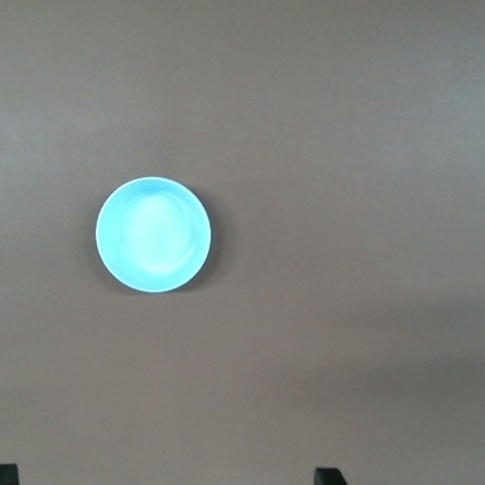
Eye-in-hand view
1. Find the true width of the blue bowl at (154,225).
122 mm.
